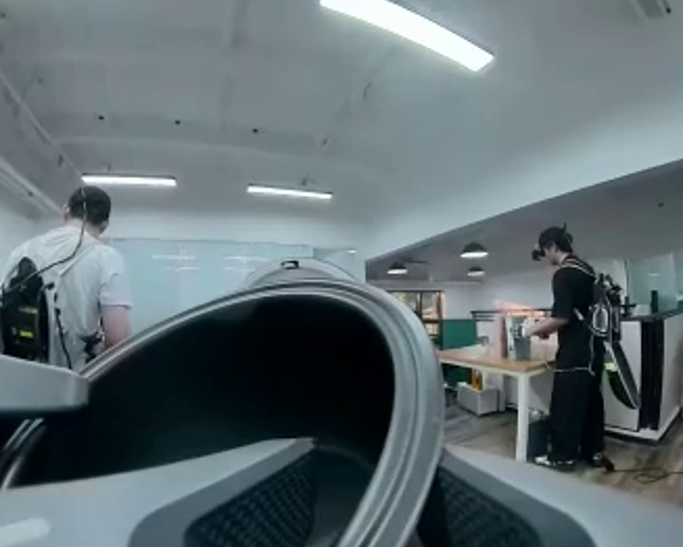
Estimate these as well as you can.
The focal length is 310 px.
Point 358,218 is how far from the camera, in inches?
240in.
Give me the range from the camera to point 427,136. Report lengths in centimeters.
414cm.
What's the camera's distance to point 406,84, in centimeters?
324cm.
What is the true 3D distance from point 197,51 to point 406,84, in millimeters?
2228mm.
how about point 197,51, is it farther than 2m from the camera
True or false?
True.
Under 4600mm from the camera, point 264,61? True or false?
True.
